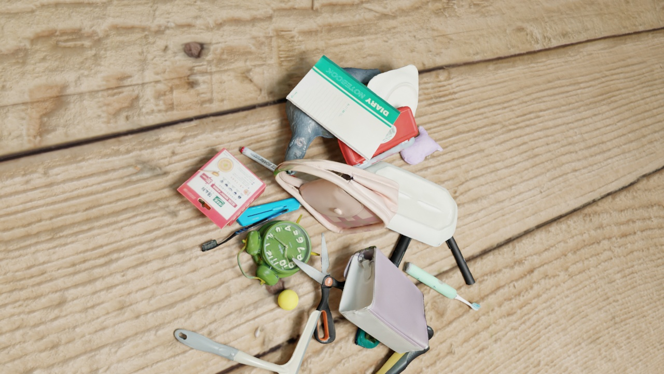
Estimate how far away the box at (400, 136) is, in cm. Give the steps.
Opposite edges: (343, 158), (414, 119)
True size ~ 18.1 cm
Size in pixels = sqrt((414 - 343)**2 + (158 - 119)**2) = 81 px
Focal length ~ 480 px
Depth = focal length * true size / size in pixels = 480 * 18.1 / 81 = 107.3 cm
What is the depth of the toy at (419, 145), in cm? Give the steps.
Opposite edges: (405, 161), (431, 137)
True size ~ 8.7 cm
Size in pixels = sqrt((431 - 405)**2 + (161 - 137)**2) = 35 px
Depth = focal length * true size / size in pixels = 480 * 8.7 / 35 = 119.3 cm
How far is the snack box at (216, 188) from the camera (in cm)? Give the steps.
Opposite edges: (244, 165), (200, 211)
True size ~ 12.2 cm
Size in pixels = sqrt((244 - 200)**2 + (211 - 165)**2) = 64 px
Depth = focal length * true size / size in pixels = 480 * 12.2 / 64 = 91.5 cm
